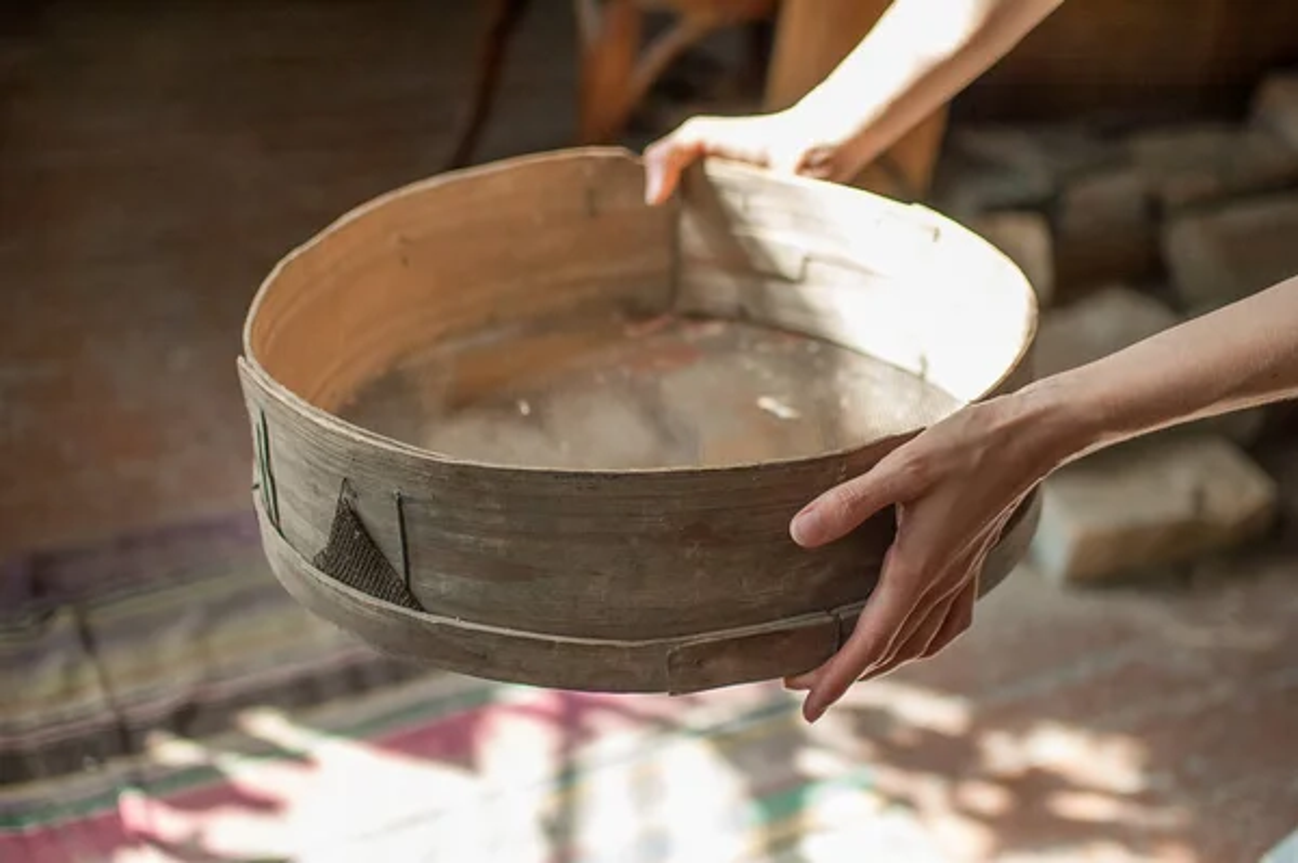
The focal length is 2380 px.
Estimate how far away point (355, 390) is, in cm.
99.8
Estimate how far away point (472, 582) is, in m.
0.827
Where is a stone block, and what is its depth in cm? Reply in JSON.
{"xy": [1149, 507], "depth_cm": 174.6}
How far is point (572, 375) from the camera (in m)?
1.036
